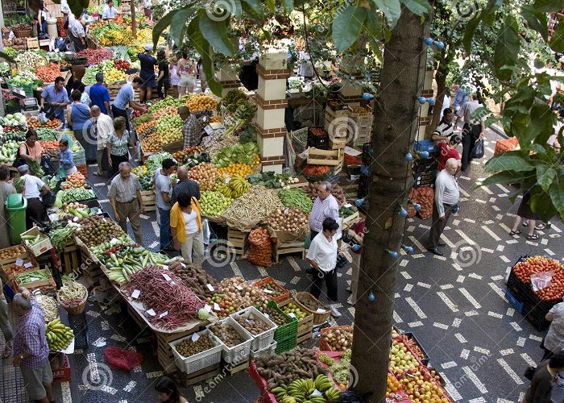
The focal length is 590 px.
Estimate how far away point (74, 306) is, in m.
7.27
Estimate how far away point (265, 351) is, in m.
6.96
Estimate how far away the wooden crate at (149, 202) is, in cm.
1027.3
